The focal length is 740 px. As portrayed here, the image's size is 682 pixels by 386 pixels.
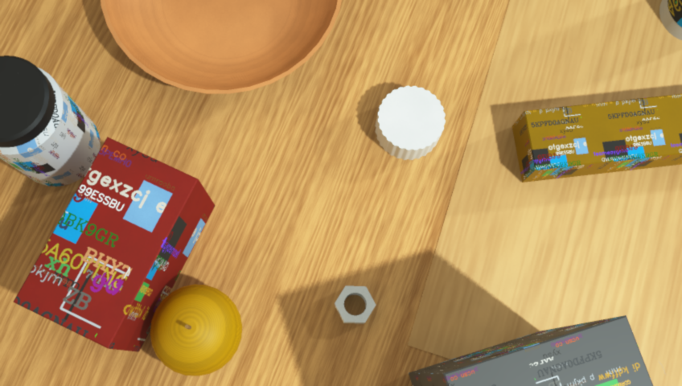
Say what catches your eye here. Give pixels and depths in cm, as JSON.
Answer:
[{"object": "nut", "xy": [363, 295], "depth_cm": 53.2}, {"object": "box", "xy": [117, 248], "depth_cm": 46.8}, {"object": "cap", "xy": [409, 122], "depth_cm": 54.9}]

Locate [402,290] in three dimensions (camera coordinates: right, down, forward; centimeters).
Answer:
(4.5, 7.2, 54.7)

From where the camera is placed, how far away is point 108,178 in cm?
47.9

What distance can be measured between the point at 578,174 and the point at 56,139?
374 millimetres

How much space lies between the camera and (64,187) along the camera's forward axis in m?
0.56

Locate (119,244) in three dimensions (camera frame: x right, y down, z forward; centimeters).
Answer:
(-14.0, 3.2, 46.9)

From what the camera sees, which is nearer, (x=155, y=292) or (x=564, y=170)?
(x=155, y=292)

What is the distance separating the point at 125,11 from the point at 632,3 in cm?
40.5

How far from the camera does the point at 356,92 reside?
22.93 inches

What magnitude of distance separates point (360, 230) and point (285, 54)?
0.485 feet

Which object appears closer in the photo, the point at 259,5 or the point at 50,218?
the point at 50,218

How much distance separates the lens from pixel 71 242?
1.537 ft

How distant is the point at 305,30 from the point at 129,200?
0.20 metres

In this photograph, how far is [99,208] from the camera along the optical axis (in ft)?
1.55

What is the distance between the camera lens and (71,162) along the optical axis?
0.52 metres

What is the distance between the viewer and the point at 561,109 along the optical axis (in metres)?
0.54

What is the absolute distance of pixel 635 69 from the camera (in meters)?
0.59

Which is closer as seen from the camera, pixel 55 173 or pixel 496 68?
pixel 55 173
